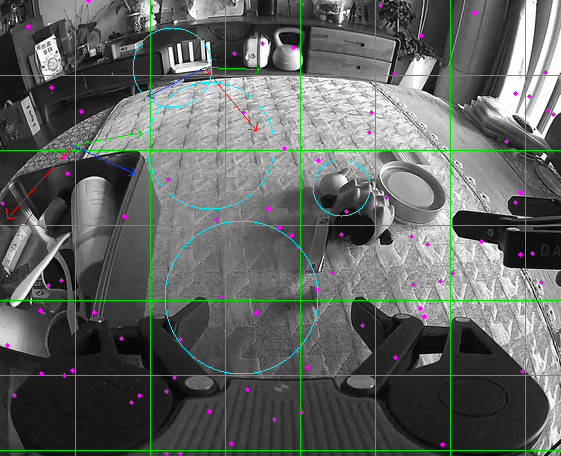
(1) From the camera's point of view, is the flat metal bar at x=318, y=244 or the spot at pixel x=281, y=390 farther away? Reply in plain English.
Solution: As for the spot at pixel x=281, y=390 and the flat metal bar at x=318, y=244, the farther away is the flat metal bar at x=318, y=244.
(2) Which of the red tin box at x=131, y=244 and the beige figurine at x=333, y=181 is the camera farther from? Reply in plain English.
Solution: Depth comparison of the red tin box at x=131, y=244 and the beige figurine at x=333, y=181: the farther is the beige figurine.
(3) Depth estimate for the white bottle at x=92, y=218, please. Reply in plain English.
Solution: The white bottle at x=92, y=218 appears at a camera distance of 16.9cm.
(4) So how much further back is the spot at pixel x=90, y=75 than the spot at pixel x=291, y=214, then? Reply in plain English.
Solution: How much farther the spot at pixel x=90, y=75 is than the spot at pixel x=291, y=214 from the camera: 99.0cm.
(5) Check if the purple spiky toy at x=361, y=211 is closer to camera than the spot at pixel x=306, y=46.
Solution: Yes.
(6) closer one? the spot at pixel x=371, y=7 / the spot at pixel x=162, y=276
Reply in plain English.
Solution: The spot at pixel x=371, y=7 and the spot at pixel x=162, y=276 differ in depth, and the closer of them is the spot at pixel x=162, y=276.
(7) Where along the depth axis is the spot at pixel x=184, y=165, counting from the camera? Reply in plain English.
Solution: From the viewpoint of this photo, the spot at pixel x=184, y=165 is 29.3cm away.
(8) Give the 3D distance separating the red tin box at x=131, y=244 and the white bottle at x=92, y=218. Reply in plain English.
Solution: A string stretched from the red tin box at x=131, y=244 to the white bottle at x=92, y=218 would measure 3.9cm.
